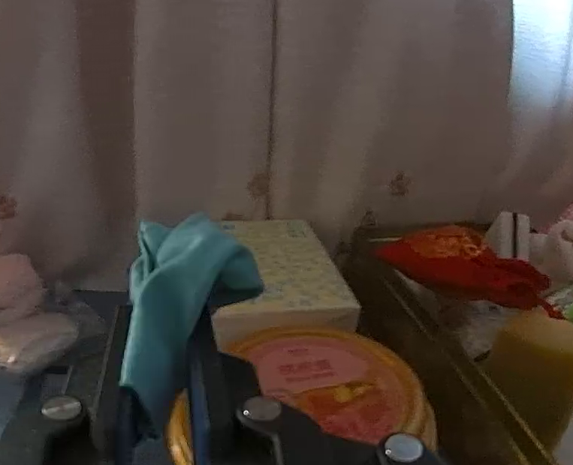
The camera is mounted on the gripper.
Operator: which one closer to camera, point 441,385 or point 502,19? Answer in a sentence.
Robot: The closer one is point 441,385.
Operator: i need the depth for point 522,128
Answer in millimetres. Tell me briefly.
Robot: Around 358 millimeters.
Operator: how far past point 119,411 is point 377,160, depth-wise
Answer in millimetres. Tell me briefly.
Robot: Just about 269 millimeters.
Operator: Taking depth into account, what's the distance between point 119,411 and point 182,353 in millimetres? Tell me briefly.
Robot: 24 millimeters or so.
